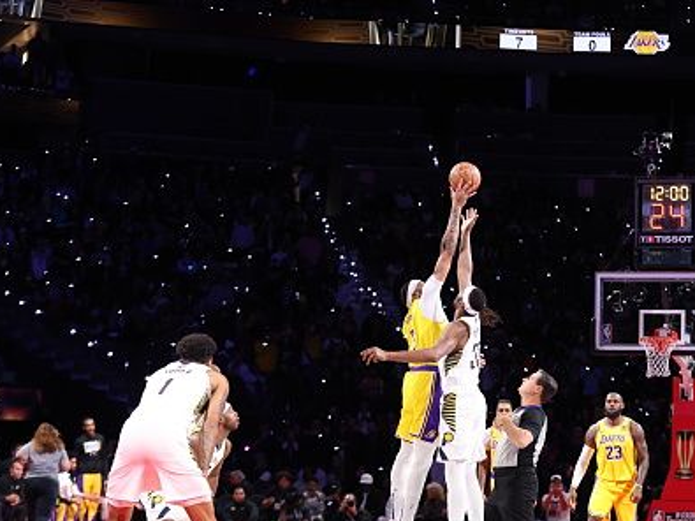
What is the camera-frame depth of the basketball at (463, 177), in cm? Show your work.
Opposite edges: (449, 177), (481, 177)
Real size parallel to the image plane ≈ 24.8 cm
Size in pixels = 481 − 449 = 32 px
Focal length ≈ 1550 px
Distance from the camera = focal length × real size ÷ size in pixels = 1550 × 24.8 ÷ 32 = 1201.2 cm
